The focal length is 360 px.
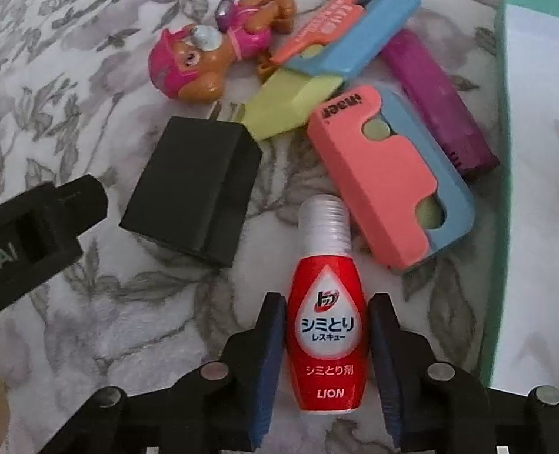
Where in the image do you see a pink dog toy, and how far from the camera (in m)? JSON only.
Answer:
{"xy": [199, 64], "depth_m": 0.151}

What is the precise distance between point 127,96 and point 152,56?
5.2cm

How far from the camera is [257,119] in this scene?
148 millimetres

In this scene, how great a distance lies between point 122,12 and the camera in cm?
21.0

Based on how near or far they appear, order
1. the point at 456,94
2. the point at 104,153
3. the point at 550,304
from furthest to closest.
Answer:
the point at 104,153 > the point at 456,94 > the point at 550,304

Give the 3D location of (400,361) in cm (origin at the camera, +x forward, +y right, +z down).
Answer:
(8.3, 2.9, 3.4)

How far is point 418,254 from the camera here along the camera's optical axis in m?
0.11

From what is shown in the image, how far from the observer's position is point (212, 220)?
0.12 m

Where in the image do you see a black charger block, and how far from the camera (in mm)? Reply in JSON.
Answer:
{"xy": [193, 194], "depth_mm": 127}

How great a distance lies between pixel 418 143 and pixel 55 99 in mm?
242

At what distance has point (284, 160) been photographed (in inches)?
6.06

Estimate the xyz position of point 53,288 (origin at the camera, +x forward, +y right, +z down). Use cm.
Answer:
(16.9, -12.4, 3.4)

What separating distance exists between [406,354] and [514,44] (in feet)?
0.52

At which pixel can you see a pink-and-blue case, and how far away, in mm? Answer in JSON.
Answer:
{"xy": [391, 182], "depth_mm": 119}

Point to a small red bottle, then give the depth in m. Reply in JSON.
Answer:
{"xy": [327, 323], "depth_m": 0.109}

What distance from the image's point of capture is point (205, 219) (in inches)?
4.87

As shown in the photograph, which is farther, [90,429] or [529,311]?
[529,311]

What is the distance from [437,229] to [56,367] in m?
0.19

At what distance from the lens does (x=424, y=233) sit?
0.368ft

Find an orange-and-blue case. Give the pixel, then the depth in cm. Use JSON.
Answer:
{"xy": [346, 29], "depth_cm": 13.5}

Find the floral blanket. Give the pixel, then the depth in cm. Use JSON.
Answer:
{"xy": [82, 41], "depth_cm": 21.7}

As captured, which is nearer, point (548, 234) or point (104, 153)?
point (548, 234)

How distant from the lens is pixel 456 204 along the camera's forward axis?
11.3 cm
